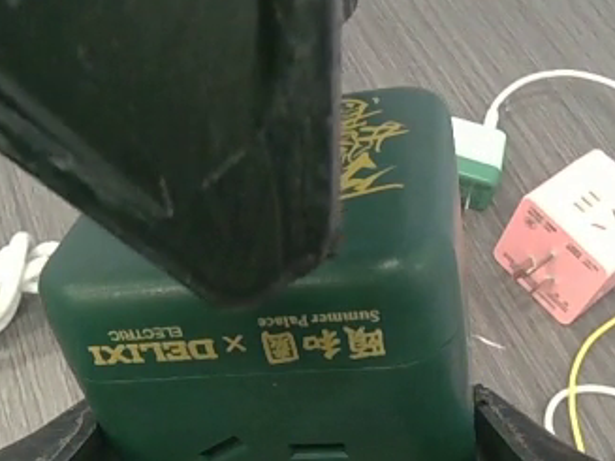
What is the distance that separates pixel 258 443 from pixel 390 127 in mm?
50

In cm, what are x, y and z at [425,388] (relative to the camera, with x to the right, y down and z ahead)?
(1.5, 2.0, 9.3)

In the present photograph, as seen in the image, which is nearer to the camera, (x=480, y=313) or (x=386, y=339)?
(x=386, y=339)

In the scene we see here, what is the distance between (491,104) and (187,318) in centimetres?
43.8

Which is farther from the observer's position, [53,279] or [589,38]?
[589,38]

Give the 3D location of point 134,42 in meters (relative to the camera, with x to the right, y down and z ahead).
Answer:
(-0.012, -0.013, 0.052)

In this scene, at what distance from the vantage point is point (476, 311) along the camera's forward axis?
405 millimetres

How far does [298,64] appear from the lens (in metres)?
0.053

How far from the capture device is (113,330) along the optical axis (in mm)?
93

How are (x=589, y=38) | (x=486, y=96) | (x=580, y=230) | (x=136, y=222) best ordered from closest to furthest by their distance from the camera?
(x=136, y=222)
(x=580, y=230)
(x=486, y=96)
(x=589, y=38)

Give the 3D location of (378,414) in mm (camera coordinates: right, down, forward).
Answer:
(10, 24, 96)

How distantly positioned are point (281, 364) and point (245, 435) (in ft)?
0.051

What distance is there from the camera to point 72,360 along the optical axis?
9.9 cm

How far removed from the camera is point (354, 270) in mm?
85

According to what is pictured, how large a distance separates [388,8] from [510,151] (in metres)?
0.144

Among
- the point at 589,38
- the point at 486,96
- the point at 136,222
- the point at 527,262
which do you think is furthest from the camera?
the point at 589,38

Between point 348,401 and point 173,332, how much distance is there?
24 millimetres

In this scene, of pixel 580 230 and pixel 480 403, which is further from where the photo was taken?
pixel 580 230

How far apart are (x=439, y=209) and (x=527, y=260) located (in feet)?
1.066

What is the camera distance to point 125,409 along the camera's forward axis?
0.102 m

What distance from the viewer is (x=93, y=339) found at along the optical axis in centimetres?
9.4

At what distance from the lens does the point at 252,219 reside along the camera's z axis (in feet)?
0.199

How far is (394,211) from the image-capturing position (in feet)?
0.298
